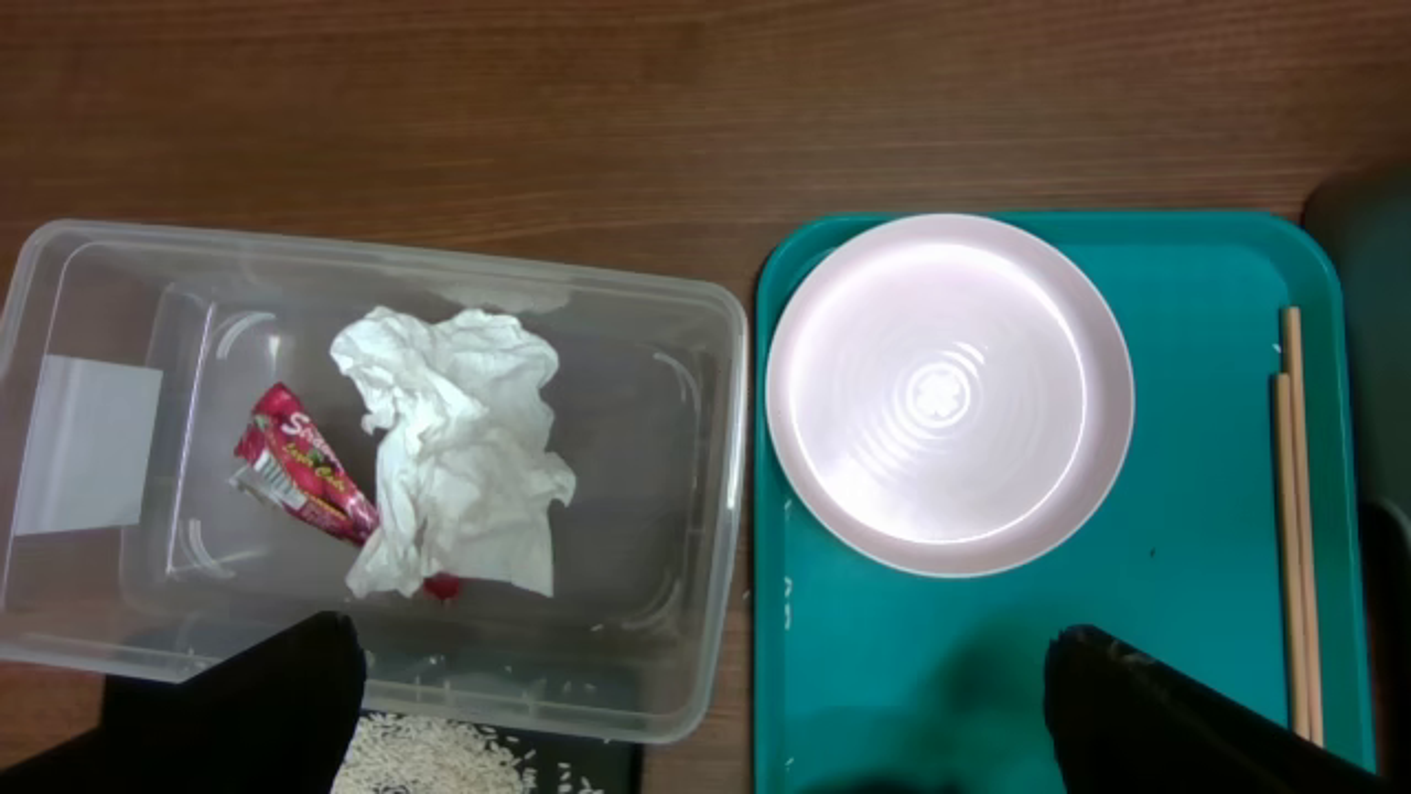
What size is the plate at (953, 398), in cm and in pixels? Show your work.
Real size ≈ 18.8 cm
Edge pixels: (766, 394), (1134, 394)
Apparent size = 1134 - 766 = 368 px
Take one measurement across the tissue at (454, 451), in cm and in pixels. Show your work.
Real size ≈ 12.5 cm
Edge pixels: (446, 323), (463, 576)
Apparent size = √((463 - 446)² + (576 - 323)²) = 254 px
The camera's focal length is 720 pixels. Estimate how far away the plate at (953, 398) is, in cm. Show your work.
Distance from the camera = focal length × real size / apparent size = 720 × 18.8 / 368 = 36.8 cm
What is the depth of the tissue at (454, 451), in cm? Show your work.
Distance from the camera = focal length × real size / apparent size = 720 × 12.5 / 254 = 35.4 cm
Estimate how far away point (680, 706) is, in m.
0.280
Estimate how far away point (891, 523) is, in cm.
37.8
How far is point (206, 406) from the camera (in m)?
0.392
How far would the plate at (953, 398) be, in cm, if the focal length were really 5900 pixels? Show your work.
Distance from the camera = focal length × real size / apparent size = 5900 × 18.8 / 368 = 301.4 cm
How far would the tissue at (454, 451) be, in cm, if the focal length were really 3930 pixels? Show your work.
Distance from the camera = focal length × real size / apparent size = 3930 × 12.5 / 254 = 193.4 cm
